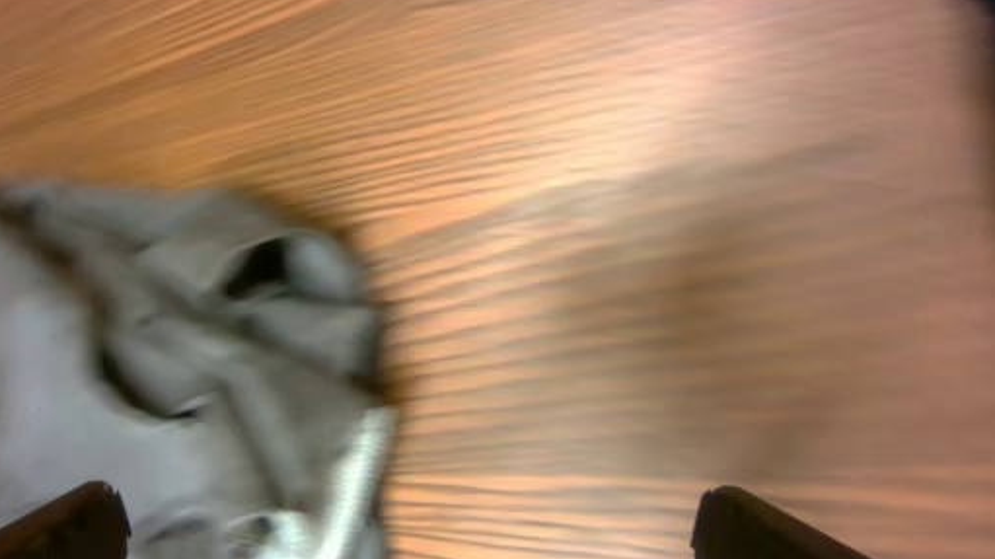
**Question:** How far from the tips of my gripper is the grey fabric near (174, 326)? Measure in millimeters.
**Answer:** 223 millimeters, roughly.

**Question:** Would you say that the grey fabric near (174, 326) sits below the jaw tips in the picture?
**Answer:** No.

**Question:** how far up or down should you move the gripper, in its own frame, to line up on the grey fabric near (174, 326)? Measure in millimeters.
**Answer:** The gripper should go 65 millimeters down.

